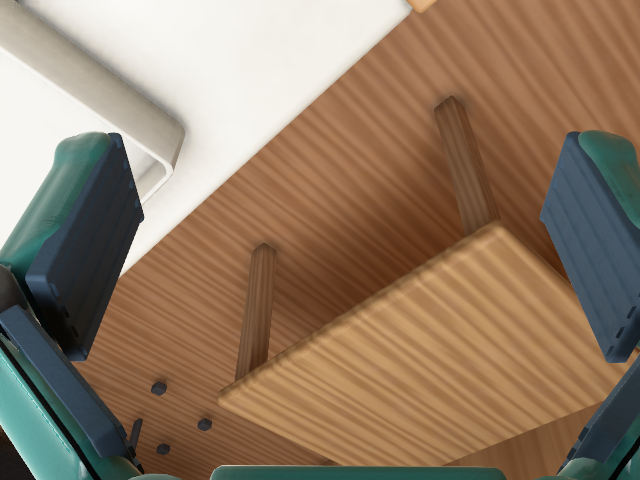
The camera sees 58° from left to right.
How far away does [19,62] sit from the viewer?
326mm

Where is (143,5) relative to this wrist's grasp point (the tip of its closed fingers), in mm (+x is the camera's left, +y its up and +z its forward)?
(112, 127, 218)

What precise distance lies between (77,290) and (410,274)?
2.872 ft

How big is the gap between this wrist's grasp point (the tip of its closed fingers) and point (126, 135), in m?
0.26

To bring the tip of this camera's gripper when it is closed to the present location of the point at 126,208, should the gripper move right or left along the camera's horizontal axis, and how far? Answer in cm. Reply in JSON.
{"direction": "left", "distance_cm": 4.8}

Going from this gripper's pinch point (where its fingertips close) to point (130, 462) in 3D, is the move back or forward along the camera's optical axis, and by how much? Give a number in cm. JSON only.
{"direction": "back", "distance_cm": 5.2}

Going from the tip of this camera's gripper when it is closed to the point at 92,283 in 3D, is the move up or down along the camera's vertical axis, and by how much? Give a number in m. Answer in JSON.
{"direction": "down", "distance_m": 0.024}

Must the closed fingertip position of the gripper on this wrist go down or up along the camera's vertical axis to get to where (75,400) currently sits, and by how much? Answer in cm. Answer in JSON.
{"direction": "down", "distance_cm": 3.7}

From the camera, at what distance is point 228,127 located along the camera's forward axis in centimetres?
41.1

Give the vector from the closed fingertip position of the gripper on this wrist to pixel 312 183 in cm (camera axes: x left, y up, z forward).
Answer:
(2.3, 11.9, 124.6)

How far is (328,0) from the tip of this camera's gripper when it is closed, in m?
0.25

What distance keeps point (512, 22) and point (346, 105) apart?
1.180ft

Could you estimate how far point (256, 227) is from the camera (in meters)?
1.48

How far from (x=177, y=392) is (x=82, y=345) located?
2.02 meters

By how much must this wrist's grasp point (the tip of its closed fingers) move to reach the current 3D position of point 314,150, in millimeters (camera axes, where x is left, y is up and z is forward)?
(18, 187, 1182)

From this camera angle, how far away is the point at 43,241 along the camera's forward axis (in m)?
0.10

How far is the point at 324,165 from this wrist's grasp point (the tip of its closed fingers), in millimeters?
1220

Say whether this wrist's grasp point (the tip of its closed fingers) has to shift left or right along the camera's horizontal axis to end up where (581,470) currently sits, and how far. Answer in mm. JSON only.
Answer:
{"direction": "right", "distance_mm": 30}

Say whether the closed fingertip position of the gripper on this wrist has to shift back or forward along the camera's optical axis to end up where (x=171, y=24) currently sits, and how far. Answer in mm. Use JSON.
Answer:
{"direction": "forward", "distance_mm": 225}

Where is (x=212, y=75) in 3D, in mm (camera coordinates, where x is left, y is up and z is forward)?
(71, 108, 384)
